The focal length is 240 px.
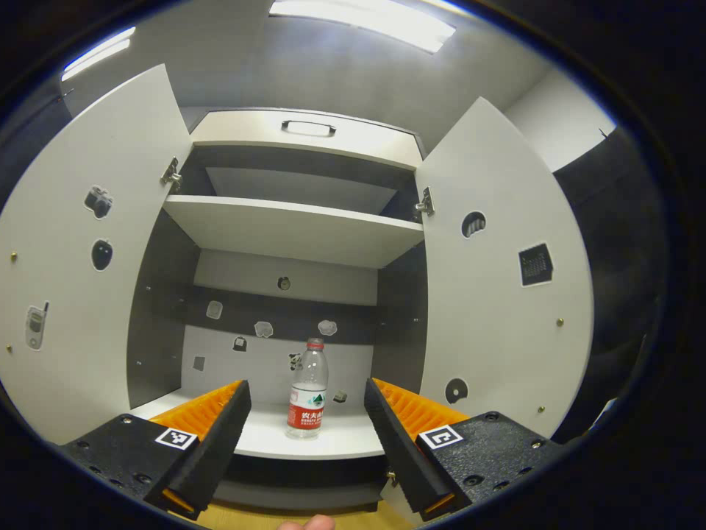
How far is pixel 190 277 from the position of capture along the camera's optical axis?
18.86 inches

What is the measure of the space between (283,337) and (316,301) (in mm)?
132

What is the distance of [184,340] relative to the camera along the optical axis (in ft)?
1.464

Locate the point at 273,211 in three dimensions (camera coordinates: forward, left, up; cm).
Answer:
(36.1, 12.8, 10.1)

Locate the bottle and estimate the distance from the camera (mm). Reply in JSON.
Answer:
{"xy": [308, 389], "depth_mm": 319}

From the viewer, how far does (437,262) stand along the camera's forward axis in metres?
0.357

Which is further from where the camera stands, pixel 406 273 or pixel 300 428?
pixel 406 273

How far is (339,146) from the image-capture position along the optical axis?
1.367 feet

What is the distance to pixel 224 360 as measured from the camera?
1.534ft

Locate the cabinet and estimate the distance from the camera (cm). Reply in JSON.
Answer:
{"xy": [297, 221], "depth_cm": 39.6}

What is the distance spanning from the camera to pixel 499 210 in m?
0.232

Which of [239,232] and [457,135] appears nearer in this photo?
[457,135]

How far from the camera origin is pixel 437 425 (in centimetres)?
8.3

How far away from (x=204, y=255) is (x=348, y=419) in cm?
59.7

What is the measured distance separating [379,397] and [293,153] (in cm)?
47.6

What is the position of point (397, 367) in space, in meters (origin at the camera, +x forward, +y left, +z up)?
(0.432, -0.099, -0.233)

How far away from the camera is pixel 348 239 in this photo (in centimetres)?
46.2

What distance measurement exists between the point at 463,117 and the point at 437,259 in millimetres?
275
